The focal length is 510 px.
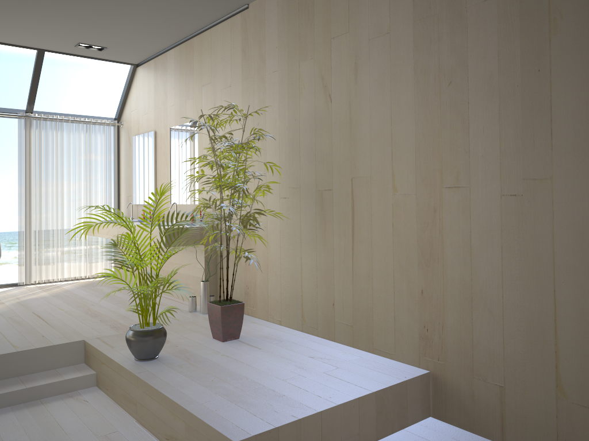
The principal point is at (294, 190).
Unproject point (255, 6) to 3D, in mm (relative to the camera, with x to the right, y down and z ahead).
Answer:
(-342, -1602, 4426)

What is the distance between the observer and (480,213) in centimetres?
275

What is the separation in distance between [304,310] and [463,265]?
1.46 meters

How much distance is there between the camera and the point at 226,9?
462 cm

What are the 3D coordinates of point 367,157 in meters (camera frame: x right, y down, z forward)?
(0.49, -0.22, 3.39)

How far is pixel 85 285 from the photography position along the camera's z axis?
243 inches

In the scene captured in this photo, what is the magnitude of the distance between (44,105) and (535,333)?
16.0 m

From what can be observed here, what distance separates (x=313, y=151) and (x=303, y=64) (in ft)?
2.26

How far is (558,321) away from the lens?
243 centimetres

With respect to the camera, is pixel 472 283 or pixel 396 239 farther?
pixel 396 239

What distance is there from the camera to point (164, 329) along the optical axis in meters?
3.30

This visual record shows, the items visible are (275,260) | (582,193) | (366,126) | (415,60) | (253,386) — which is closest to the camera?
(582,193)

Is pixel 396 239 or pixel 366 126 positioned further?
pixel 366 126

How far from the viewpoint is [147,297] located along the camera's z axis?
3057mm

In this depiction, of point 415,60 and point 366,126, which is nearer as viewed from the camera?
point 415,60

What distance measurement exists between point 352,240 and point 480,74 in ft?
4.49

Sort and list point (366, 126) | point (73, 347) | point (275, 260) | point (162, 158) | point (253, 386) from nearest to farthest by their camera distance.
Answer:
point (253, 386) → point (366, 126) → point (73, 347) → point (275, 260) → point (162, 158)

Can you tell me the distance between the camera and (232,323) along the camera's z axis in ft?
12.1

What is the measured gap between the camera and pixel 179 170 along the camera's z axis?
18.2 ft

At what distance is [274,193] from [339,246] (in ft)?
2.82

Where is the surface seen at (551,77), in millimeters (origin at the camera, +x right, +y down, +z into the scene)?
(1243, -543, 2460)

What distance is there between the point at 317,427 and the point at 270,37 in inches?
120

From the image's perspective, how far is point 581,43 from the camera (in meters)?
2.36
